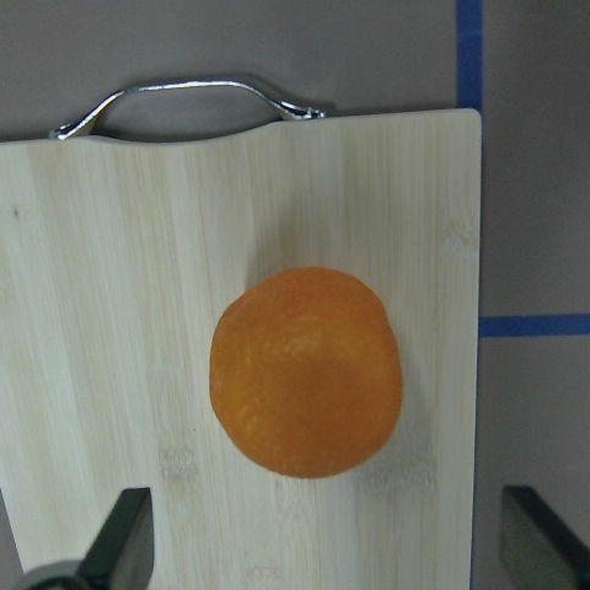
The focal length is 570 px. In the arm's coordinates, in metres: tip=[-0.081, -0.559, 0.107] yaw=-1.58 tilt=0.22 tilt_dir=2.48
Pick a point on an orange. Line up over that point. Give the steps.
Orange: pixel (307, 373)
Going straight down, the gripper lands at: (326, 449)
Gap right in the picture ≈ -0.006 m
Gap up in the picture ≈ 0.025 m
Picture right, in the arm's axes = (cos(yaw), sin(yaw)) = (cos(-1.58), sin(-1.58)) = (-0.009, -1.000)
Picture up, in the arm's axes = (-sin(yaw), cos(yaw)) = (1.000, -0.009)
Move = gap right × picture right + gap up × picture up = -0.006 × (-0.009, -1.000) + 0.025 × (1.000, -0.009) = (0.025, 0.006) m
Goal = tip + move = (-0.081, -0.559) + (0.025, 0.006) = (-0.056, -0.553) m
Distance to move = √(0.025² + 0.006²) = 0.026 m
Already lined up (within 0.02 m)? 0.026 ≥ 0.02, so no
